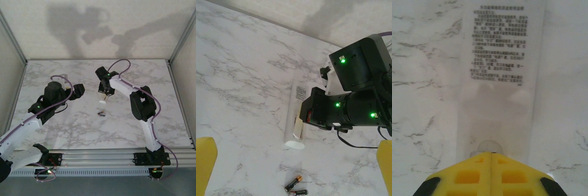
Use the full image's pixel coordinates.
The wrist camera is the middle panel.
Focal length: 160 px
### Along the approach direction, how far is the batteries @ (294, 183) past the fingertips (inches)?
4.9 in

